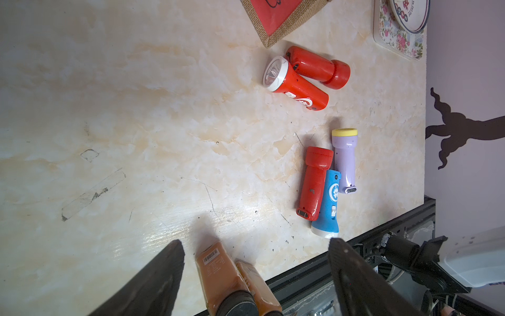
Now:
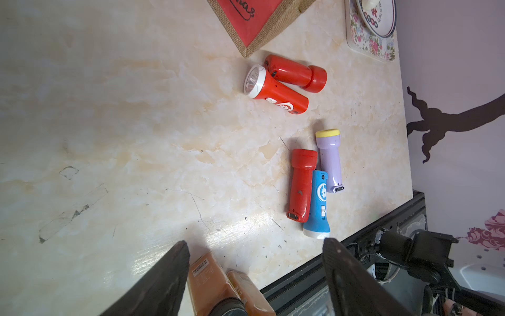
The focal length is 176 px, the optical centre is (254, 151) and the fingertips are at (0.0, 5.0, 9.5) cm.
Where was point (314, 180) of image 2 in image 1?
[327, 180]
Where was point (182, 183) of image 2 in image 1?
[196, 173]
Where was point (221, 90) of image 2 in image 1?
[240, 81]
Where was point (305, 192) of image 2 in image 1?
[317, 191]
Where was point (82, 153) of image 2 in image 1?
[102, 136]
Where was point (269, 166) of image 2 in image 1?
[282, 162]
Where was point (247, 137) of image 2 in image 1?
[262, 131]
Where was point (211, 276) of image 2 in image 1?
[222, 267]
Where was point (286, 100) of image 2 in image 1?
[306, 95]
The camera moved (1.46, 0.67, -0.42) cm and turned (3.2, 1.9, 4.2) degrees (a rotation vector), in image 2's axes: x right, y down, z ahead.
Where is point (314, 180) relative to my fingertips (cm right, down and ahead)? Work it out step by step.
In image 1: (327, 180)
Lens distortion: small
Corrected for the turn = (327, 180) rotated by (-3.2, -1.9, -4.2) degrees = (323, 185)
Parallax in x = 323 - 314 = 9 px, too small to triangulate
Estimated depth ≈ 33.6 cm
Right of the camera ≈ 11.5 cm
Down from the camera ≈ 5.2 cm
Offset = (right, down, depth) - fingertips = (11.5, 5.2, 33.6) - (0.0, 5.0, 9.5) = (11.5, 0.2, 24.1) cm
Between the fingers? no
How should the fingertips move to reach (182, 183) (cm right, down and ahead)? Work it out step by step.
In image 1: (196, 173)
Lens distortion: small
Corrected for the turn = (196, 173) rotated by (-3.2, -1.9, -4.2) degrees = (191, 188)
Parallax in x = 191 - 182 = 9 px, too small to triangulate
Estimated depth ≈ 24.6 cm
Right of the camera ≈ -10.1 cm
Down from the camera ≈ 4.2 cm
Offset = (right, down, depth) - fingertips = (-10.1, 4.2, 24.6) - (0.0, 5.0, 9.5) = (-10.1, -0.8, 15.1) cm
Between the fingers? no
